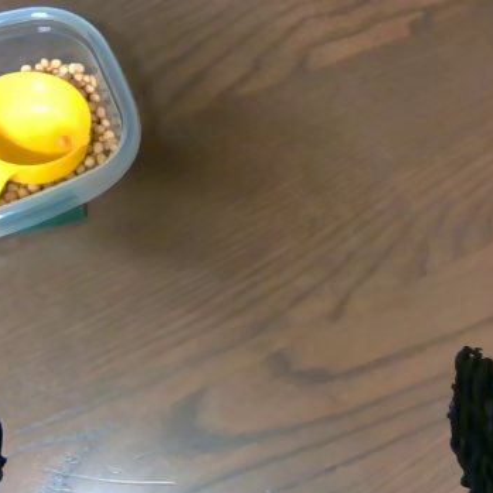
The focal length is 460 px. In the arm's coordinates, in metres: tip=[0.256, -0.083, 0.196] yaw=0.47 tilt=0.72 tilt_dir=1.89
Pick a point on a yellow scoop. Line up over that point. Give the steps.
Yellow scoop: at (28, 119)
Where the gripper would land: (163, 395)
Error right in the picture ~ -0.086 m
Error up in the picture ~ 0.151 m
Picture right, in the arm's axes = (cos(yaw), sin(yaw)) = (cos(0.47), sin(0.47)) = (0.892, 0.453)
Picture up, in the arm's axes = (-sin(yaw), cos(yaw)) = (-0.453, 0.892)
Move = error right * picture right + error up * picture up = -0.086 * (0.892, 0.453) + 0.151 * (-0.453, 0.892) = (-0.145, 0.096) m
New position = tip + move = (0.256, -0.083) + (-0.145, 0.096) = (0.111, 0.013) m
Length of the move = sqrt((-0.145)**2 + 0.096**2) = 0.174 m
Lined up already (within 0.02 m)? 0.174 >= 0.02, so no
